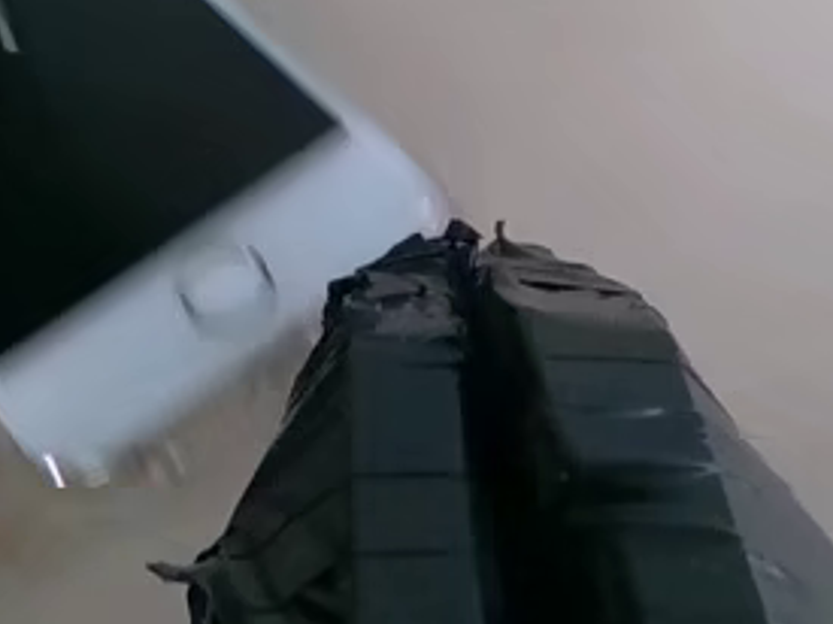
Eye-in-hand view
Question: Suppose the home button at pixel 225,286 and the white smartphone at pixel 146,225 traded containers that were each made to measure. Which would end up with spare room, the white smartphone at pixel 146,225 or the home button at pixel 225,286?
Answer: the home button

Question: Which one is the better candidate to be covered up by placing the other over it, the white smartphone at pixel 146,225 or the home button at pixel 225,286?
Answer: the home button

